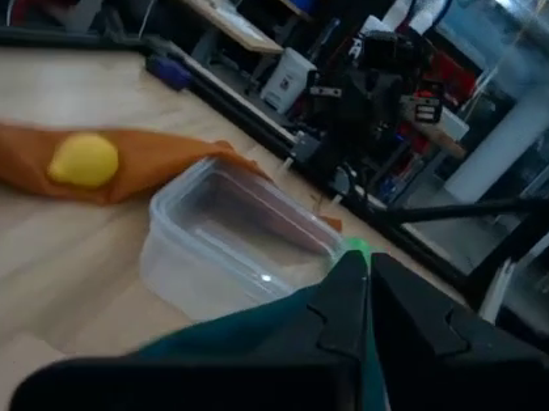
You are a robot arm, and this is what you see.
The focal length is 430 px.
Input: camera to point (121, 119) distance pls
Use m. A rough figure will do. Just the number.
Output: 0.5
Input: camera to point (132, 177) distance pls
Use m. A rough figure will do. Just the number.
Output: 0.4
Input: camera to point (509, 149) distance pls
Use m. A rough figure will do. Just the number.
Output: 4.2
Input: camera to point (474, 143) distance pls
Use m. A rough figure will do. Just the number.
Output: 4.3
